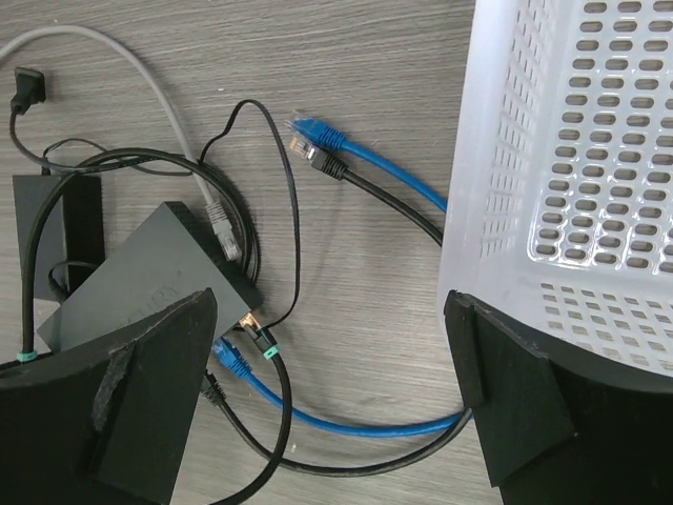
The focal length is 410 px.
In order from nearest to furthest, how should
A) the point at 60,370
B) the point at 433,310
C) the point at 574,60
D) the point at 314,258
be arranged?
1. the point at 60,370
2. the point at 574,60
3. the point at 433,310
4. the point at 314,258

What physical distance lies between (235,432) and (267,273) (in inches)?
5.60

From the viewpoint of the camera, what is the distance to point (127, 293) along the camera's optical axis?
31.8cm

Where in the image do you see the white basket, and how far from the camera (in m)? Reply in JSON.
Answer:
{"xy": [589, 158], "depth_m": 0.233}

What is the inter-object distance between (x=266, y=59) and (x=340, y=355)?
218mm

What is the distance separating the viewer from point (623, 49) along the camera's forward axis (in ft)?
0.72

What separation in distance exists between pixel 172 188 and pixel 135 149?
4.0 centimetres

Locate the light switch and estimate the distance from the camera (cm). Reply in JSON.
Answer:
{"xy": [137, 279], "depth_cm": 31.4}

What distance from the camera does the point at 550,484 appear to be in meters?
0.08

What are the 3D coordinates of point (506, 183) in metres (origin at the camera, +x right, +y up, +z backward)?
(0.082, 0.033, -0.199)

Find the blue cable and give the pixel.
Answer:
(389, 168)

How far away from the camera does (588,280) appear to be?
23.7 centimetres

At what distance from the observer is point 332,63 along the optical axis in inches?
10.81

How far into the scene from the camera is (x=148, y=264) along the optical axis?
1.014 feet

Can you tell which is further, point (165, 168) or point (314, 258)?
point (165, 168)

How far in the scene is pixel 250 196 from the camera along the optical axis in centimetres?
30.9

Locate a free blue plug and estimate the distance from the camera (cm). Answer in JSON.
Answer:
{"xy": [313, 132], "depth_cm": 26.9}

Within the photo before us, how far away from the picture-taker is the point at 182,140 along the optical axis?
1.030ft

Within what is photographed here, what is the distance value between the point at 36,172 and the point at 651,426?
46.7 centimetres

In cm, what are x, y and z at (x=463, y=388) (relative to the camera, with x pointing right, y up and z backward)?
(4.2, -4.6, -13.8)
